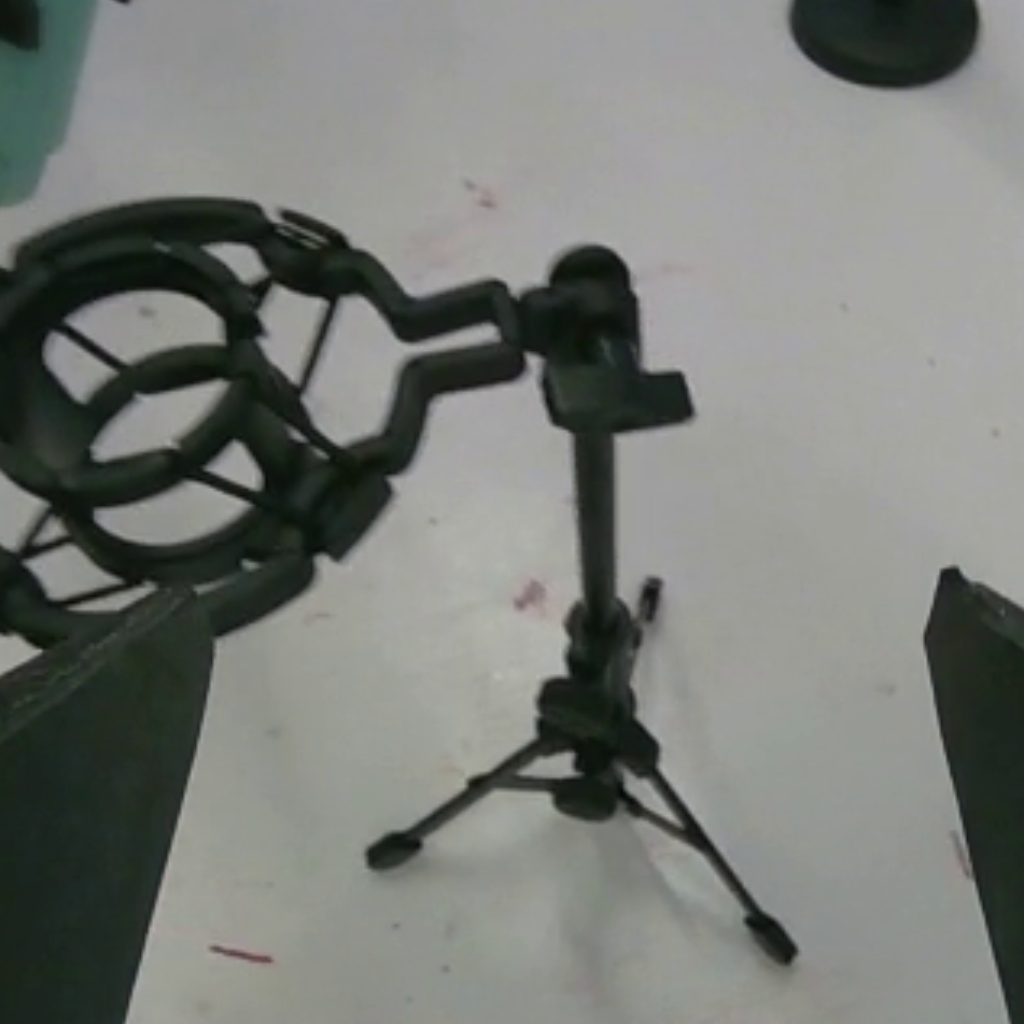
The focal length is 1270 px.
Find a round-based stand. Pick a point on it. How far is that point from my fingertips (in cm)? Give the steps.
Where the fingertips would meet: pixel (567, 617), depth ≈ 14.9 cm
Round-based stand: pixel (873, 40), depth ≈ 71.4 cm
Forward = object depth − fingertip depth = 71.4 − 14.9 = 56.5 cm
Right of the fingertips ≈ 14.9 cm
Down from the fingertips ≈ -25.0 cm
Total distance = √(forward² + right² + down²) = √(56.5² + 14.9² + (-25.0)²) = 63.6 cm
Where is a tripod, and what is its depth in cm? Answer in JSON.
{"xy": [579, 321], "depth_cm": 23.3}
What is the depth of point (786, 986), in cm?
46.4
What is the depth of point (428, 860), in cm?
48.8
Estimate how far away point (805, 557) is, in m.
0.56
